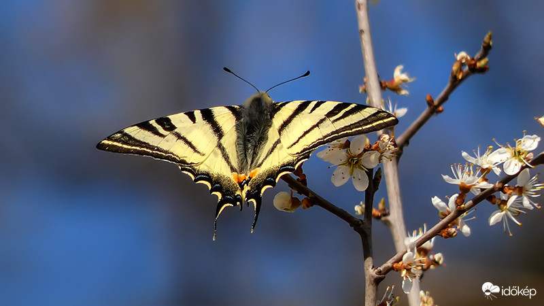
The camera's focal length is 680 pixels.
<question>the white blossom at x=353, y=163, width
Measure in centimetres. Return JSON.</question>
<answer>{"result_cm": 1.2}</answer>
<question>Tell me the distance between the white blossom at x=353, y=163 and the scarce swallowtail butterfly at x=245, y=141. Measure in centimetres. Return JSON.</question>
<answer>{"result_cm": 2.9}</answer>
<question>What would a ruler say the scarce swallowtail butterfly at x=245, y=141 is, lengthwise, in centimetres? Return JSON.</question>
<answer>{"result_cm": 6.9}</answer>
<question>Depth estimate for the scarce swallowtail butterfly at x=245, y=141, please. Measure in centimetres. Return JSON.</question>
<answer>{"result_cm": 16.3}</answer>
